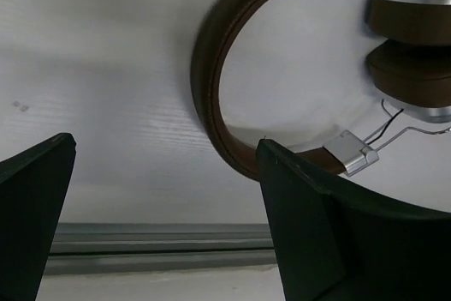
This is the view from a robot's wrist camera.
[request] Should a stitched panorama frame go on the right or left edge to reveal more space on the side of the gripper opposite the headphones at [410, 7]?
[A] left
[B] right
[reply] [A] left
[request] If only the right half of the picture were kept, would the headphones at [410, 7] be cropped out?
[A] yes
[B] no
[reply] [B] no
